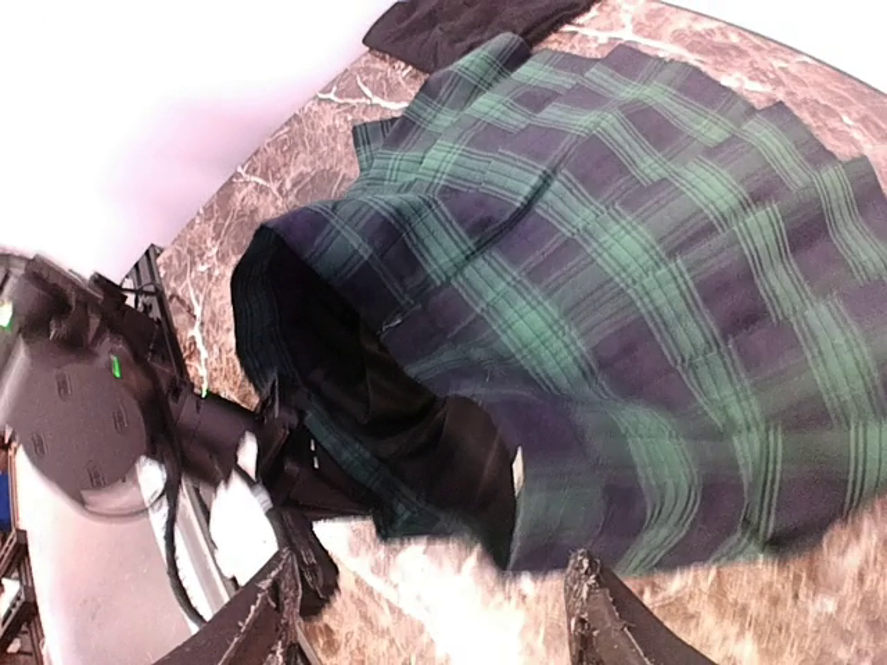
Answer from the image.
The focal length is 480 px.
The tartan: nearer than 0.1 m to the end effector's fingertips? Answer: No.
